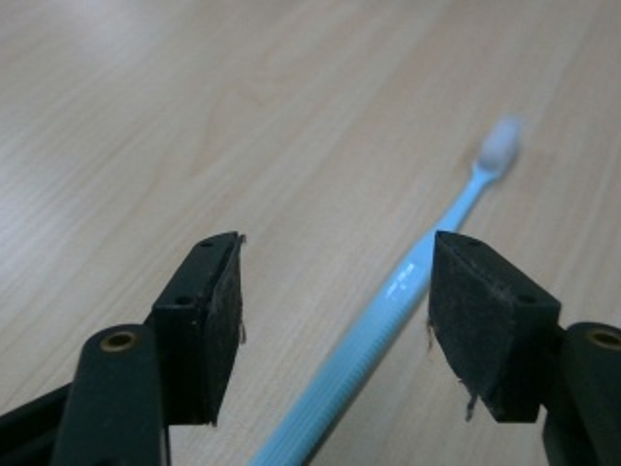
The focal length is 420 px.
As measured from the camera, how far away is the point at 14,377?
15.6 cm

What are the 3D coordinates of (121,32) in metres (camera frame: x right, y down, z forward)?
(-0.132, -0.140, 0.289)

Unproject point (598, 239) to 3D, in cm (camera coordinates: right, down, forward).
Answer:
(10.9, 0.3, 16.0)

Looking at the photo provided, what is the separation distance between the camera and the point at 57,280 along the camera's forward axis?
0.178m

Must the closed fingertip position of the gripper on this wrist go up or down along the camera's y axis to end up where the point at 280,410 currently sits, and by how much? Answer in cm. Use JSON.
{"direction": "down", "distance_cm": 5.1}

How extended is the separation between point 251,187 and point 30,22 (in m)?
0.261

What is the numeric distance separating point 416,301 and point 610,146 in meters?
0.116

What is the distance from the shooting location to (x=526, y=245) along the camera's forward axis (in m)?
0.162

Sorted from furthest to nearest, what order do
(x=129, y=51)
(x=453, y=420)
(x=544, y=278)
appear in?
(x=129, y=51), (x=544, y=278), (x=453, y=420)

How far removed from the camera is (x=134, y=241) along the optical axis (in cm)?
18.5

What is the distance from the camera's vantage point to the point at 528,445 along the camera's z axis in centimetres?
12.5

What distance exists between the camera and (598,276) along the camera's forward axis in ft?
0.497

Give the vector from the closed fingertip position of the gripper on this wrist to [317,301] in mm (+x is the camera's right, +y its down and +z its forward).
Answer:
(-6, 18, 45)

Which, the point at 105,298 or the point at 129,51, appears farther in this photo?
the point at 129,51

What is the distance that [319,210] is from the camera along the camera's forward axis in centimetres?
18.2

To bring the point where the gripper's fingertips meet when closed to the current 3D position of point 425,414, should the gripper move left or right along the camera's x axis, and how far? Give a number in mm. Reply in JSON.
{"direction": "right", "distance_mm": 28}

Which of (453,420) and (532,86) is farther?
(532,86)

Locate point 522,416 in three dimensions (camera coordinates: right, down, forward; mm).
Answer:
(37, 32, 73)

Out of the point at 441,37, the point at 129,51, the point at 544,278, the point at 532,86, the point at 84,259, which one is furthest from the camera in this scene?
the point at 129,51

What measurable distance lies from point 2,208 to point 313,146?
6.20 inches

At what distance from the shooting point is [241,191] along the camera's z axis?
19.4cm

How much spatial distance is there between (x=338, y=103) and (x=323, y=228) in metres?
0.078

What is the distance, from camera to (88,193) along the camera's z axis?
0.205 meters

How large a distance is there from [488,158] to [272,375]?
0.417ft

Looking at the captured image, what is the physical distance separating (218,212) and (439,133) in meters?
0.110

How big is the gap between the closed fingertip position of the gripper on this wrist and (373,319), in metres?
0.046

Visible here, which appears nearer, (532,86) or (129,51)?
(532,86)
